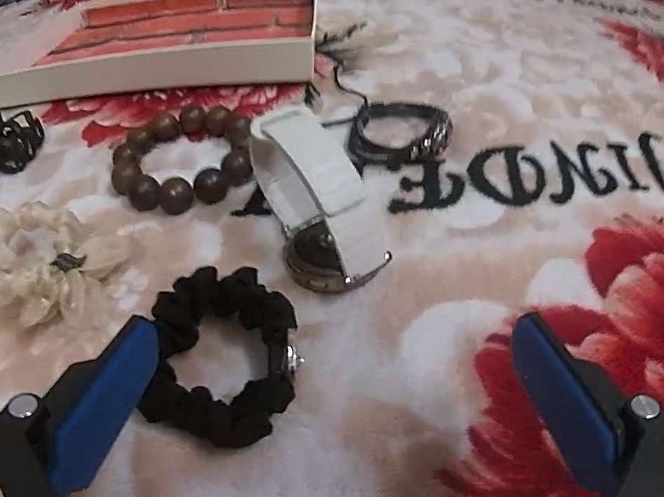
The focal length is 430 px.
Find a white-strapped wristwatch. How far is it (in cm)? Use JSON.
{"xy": [309, 180], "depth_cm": 16.2}
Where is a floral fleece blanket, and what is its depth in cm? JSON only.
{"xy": [646, 177], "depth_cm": 22.1}
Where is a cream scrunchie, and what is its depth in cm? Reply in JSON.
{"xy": [53, 274], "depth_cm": 14.4}
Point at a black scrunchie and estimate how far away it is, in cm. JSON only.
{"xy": [239, 422], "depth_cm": 11.4}
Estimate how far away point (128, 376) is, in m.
0.090
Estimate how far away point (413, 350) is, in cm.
14.6
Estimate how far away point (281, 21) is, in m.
0.435
